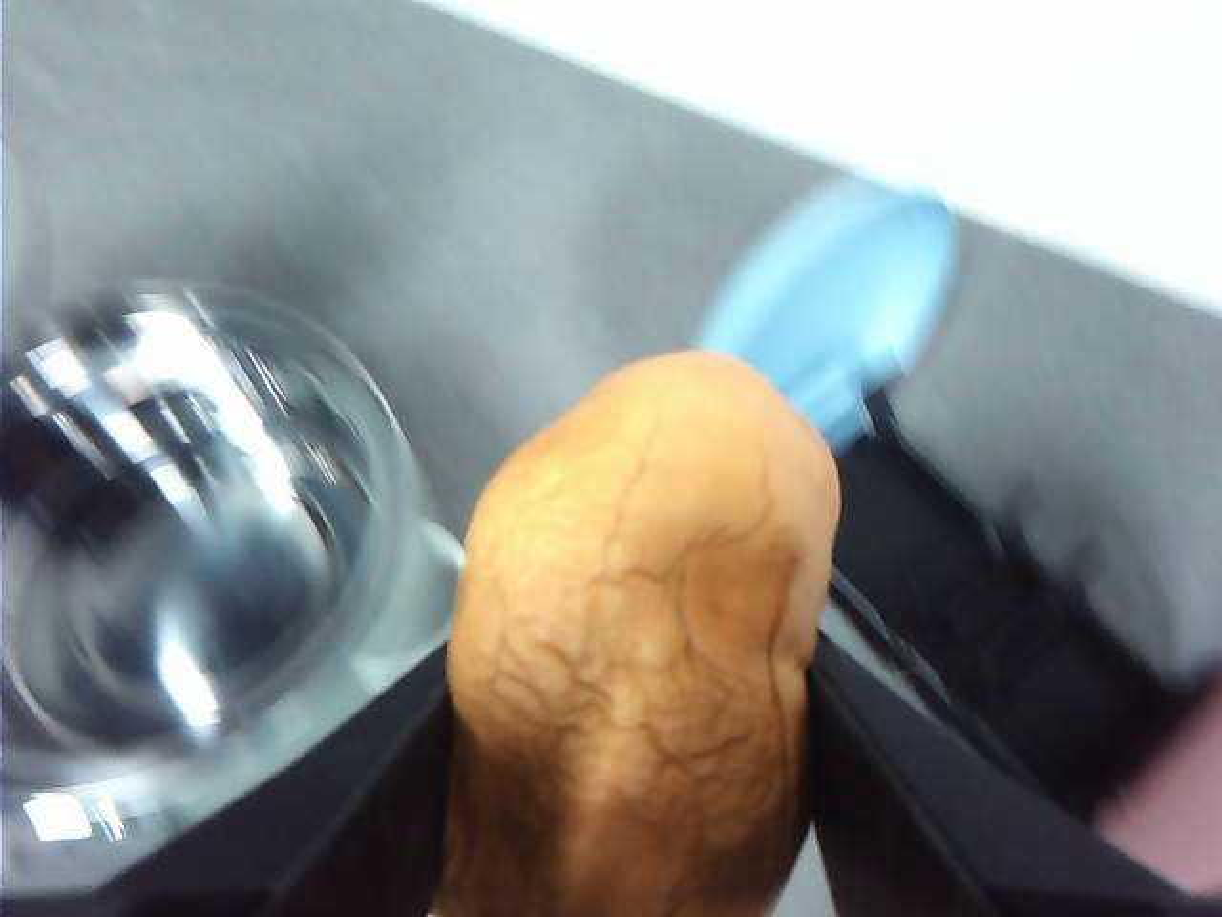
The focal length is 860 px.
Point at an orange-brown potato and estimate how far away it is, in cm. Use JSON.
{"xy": [642, 642], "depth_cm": 9.7}
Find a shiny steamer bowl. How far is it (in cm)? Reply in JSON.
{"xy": [174, 554], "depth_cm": 46.3}
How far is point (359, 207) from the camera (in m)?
0.62
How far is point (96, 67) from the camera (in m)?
0.65
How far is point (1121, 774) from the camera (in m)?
0.45
